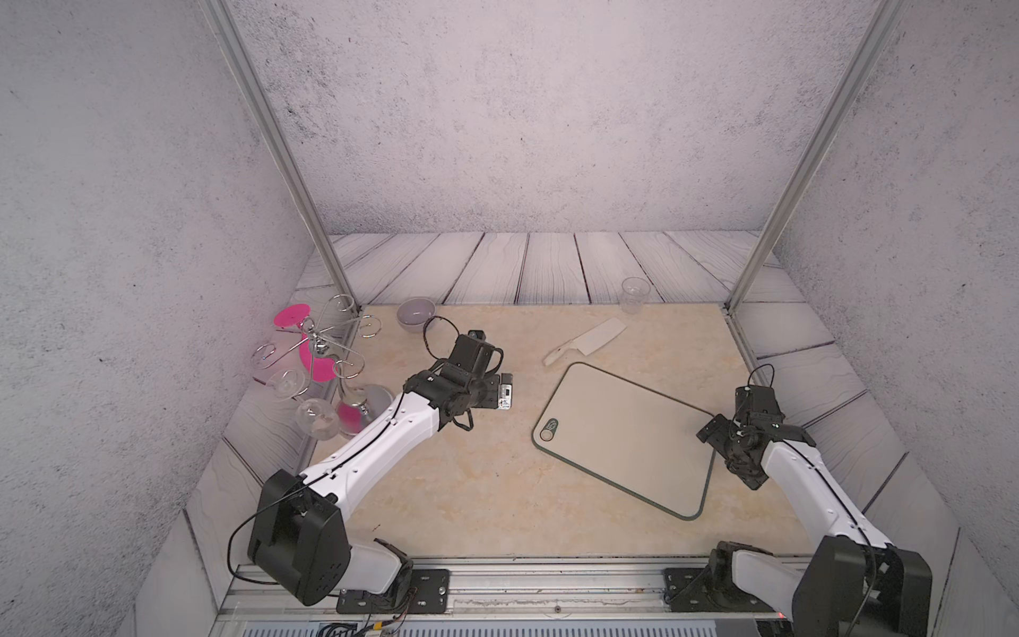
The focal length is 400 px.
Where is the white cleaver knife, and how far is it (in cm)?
(587, 342), 114.3 cm
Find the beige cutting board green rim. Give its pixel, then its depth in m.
(643, 442), 0.939 m
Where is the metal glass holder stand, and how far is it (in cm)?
(325, 335), 78.3 cm
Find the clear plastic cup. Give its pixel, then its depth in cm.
(635, 289), 122.1 cm
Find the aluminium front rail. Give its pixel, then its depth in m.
(509, 594), 0.757 m
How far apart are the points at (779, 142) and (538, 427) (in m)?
0.85
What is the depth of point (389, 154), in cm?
92.2
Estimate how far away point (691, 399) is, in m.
1.02
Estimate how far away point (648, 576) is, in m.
0.77
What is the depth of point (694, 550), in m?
0.80
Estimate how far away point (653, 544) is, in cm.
80.4
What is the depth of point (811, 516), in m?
0.48
